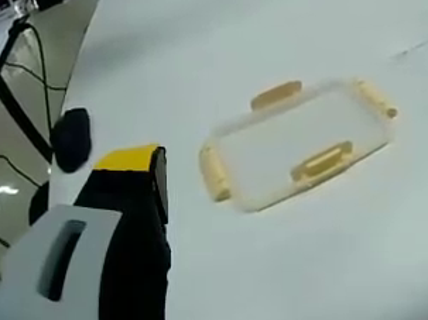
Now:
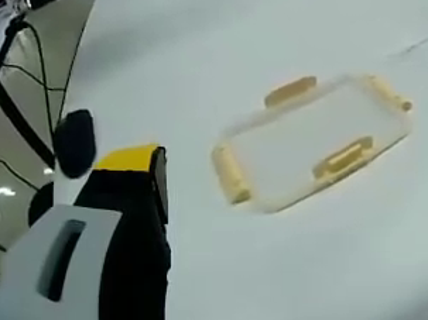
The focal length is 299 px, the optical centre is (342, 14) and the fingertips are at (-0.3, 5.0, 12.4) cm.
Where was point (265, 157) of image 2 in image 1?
[249, 158]
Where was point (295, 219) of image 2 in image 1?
[277, 219]
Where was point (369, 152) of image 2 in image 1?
[349, 158]
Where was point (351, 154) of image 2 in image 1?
[330, 158]
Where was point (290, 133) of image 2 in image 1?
[275, 135]
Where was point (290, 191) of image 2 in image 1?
[272, 191]
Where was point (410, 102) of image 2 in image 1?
[395, 109]
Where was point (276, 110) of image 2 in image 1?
[262, 113]
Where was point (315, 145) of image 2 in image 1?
[298, 149]
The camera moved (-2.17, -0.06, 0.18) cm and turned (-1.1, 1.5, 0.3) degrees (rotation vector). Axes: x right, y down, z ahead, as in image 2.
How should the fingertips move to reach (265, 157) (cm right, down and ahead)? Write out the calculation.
Match in image 1: (249, 158)
Lens distortion: too large to triangulate
Depth by eye ≈ 25.7 cm
Right of the camera ≈ -7.4 cm
Down from the camera ≈ 13.8 cm
From the fingertips = (right, down, depth) - fingertips = (-7.4, 13.8, 25.7) - (-0.3, 5.0, 12.4) = (-7.1, 8.8, 13.3) cm
Between the fingers? no
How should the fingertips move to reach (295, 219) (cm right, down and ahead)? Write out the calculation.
Match in image 1: (277, 219)
Lens distortion: too large to triangulate
Depth by eye ≈ 20.2 cm
Right of the camera ≈ -3.8 cm
Down from the camera ≈ 16.9 cm
From the fingertips = (right, down, depth) - fingertips = (-3.8, 16.9, 20.2) - (-0.3, 5.0, 12.4) = (-3.5, 11.9, 7.8) cm
Between the fingers? no
